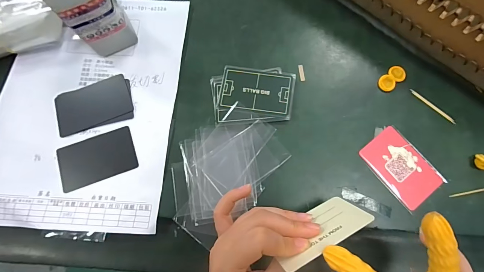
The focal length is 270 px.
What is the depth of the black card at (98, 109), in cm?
32.6
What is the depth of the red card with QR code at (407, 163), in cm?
30.8
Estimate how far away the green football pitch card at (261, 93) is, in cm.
32.6
